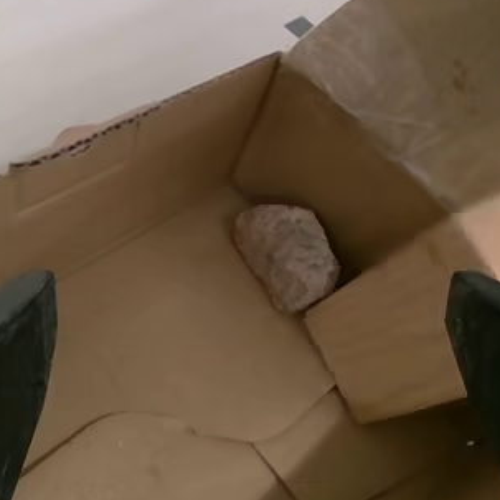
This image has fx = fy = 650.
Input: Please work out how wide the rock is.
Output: About 4.2 centimeters.
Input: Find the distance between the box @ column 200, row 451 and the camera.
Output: 29.0 centimeters from the camera.
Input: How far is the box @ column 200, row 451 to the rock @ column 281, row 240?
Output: Around 10.8 centimeters.
